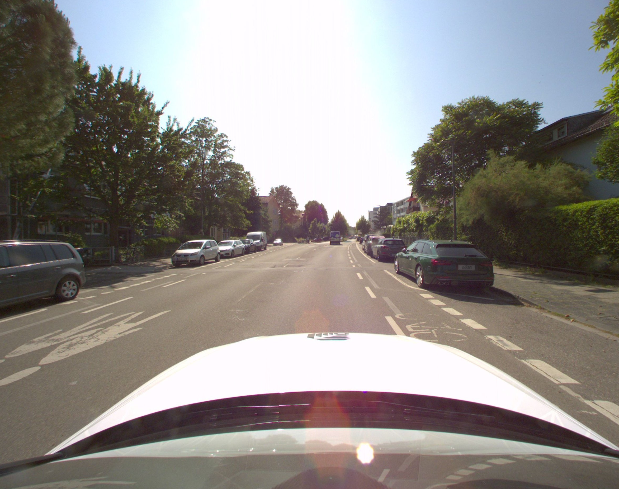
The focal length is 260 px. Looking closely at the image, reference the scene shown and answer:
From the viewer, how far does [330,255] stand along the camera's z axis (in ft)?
66.4

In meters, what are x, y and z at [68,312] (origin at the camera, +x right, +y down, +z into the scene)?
(-5.12, 1.43, 5.86)

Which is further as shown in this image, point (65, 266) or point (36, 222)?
point (36, 222)

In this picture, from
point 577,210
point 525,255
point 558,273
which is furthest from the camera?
point 525,255

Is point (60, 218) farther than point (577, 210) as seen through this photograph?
Yes

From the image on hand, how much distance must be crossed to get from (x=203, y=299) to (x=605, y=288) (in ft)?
33.0

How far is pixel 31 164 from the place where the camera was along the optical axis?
30.3 ft

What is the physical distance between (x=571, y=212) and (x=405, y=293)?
20.4ft

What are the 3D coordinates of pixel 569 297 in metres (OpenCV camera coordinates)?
(5.96, 1.21, 5.56)

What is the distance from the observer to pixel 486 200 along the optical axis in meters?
10.1

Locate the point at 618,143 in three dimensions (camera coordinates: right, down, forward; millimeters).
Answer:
(9449, -3053, 7159)

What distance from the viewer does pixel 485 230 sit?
1208 centimetres

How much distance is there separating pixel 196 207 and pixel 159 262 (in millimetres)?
19204

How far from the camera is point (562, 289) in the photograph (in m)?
6.23

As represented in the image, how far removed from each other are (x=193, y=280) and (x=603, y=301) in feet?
37.1

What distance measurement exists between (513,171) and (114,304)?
14.7 meters

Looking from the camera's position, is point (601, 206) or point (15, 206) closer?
point (601, 206)

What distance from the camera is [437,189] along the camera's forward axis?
18.8 meters

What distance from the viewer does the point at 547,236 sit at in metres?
8.42

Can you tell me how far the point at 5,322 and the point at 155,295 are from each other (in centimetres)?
256

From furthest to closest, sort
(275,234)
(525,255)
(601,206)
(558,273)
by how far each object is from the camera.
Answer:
(275,234) → (525,255) → (558,273) → (601,206)

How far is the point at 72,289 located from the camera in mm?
7552

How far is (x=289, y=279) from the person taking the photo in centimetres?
917
